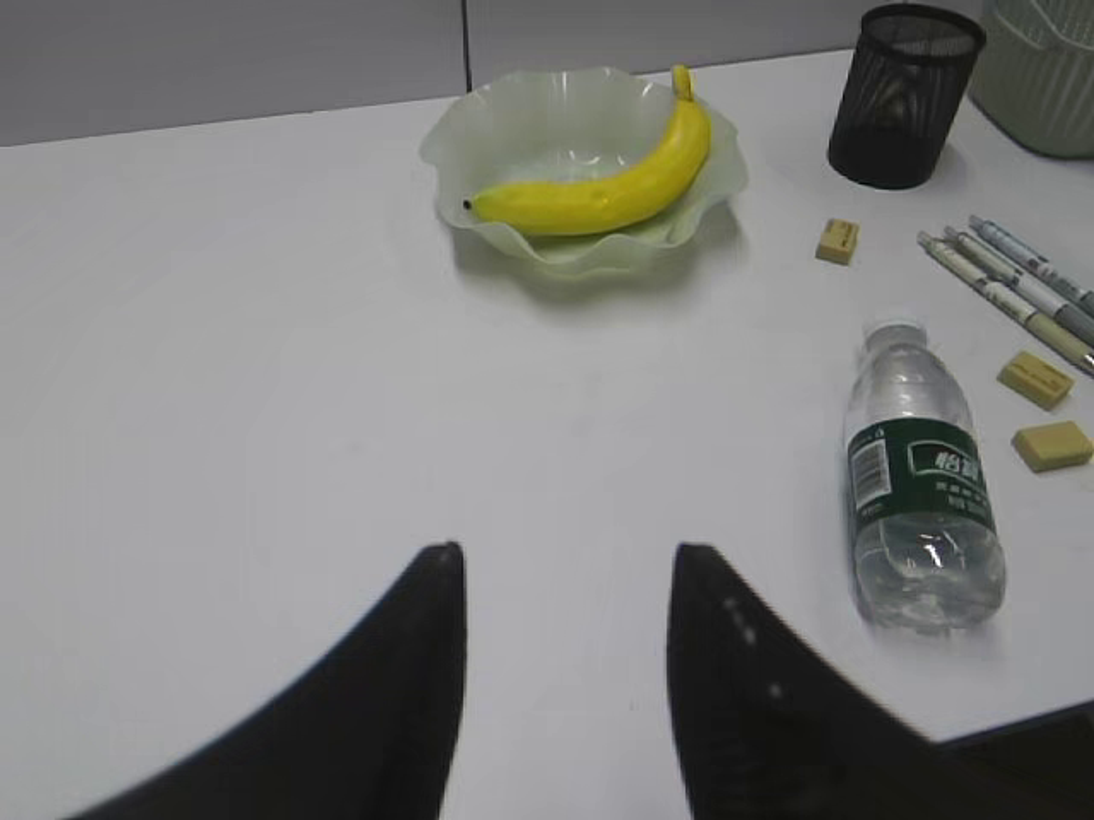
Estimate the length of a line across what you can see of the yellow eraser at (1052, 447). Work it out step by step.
Actual span ≈ 2.3 cm
Edge pixels: (1049, 424), (1056, 466)
Span in the image = √((1056 − 1049)² + (466 − 424)²) = 43 px
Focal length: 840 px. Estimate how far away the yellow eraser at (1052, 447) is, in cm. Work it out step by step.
Depth = focal length × actual span / span in the image = 840 × 2.3 / 43 = 44.9 cm
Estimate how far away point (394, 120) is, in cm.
67.7
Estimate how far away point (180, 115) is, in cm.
66.4
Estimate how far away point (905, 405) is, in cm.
40.3
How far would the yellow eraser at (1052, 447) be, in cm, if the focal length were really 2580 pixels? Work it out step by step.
Depth = focal length × actual span / span in the image = 2580 × 2.3 / 43 = 138.0 cm
